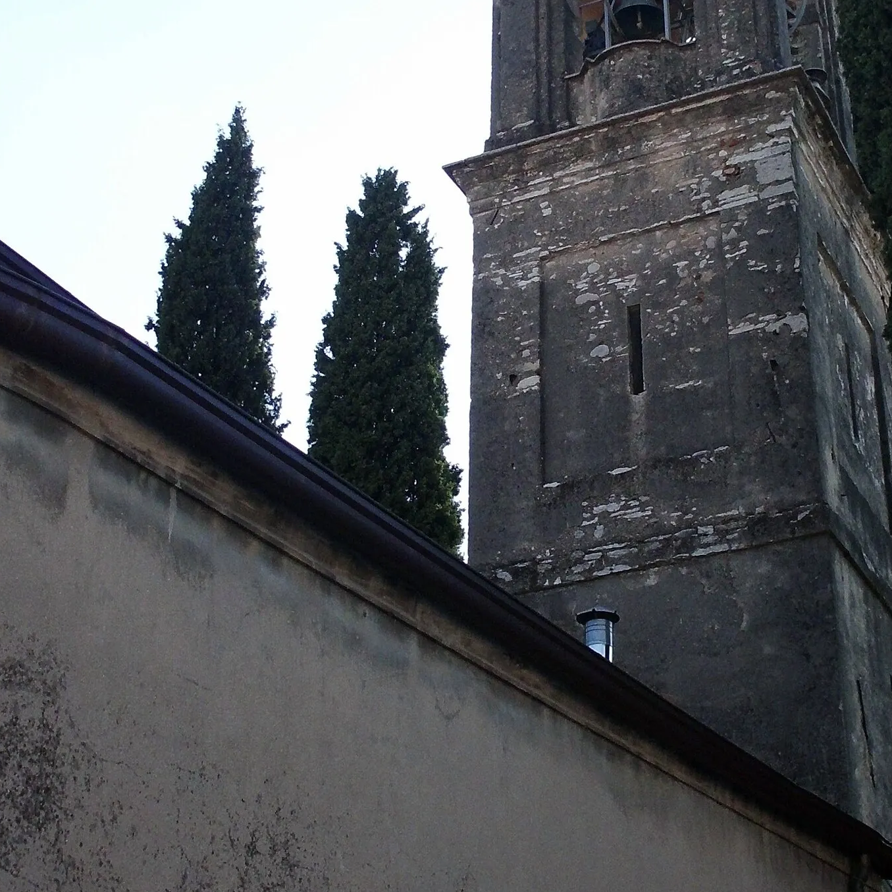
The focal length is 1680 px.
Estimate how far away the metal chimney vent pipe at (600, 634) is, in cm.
1074.2
